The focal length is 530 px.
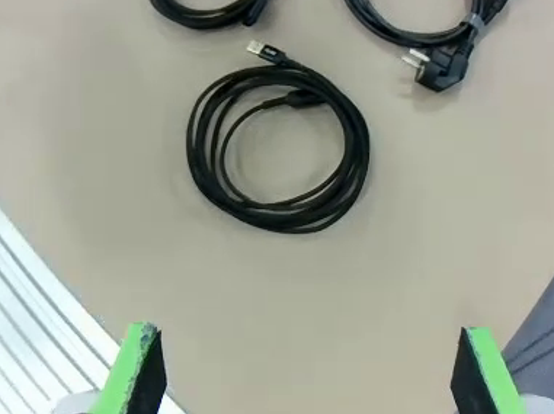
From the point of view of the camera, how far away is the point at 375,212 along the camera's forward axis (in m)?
0.44

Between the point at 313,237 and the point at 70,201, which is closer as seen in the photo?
the point at 313,237

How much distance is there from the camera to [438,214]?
431 mm

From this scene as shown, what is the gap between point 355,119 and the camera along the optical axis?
0.44 m

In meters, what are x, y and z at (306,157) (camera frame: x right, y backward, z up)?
(0.025, -0.455, 0.043)

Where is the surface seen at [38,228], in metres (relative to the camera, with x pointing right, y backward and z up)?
(-0.228, -0.468, -0.022)

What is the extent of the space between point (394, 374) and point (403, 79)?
261 mm

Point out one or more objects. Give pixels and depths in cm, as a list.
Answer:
- heavy plug (451,67): 44.0 cm
- large loose coil (207,151): 46.4 cm
- tan table (524,161): 43.3 cm

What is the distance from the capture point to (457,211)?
42.9 cm

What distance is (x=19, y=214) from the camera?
47.4 cm

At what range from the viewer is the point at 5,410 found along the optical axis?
1.884 feet

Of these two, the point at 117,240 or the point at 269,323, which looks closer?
the point at 269,323

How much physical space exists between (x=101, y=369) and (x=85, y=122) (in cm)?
28.7

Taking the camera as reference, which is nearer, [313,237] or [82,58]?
[313,237]

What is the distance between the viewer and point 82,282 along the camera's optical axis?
0.45 m

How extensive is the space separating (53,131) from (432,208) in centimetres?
37.0

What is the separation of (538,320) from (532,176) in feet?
3.28

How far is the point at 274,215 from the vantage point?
16.79 inches
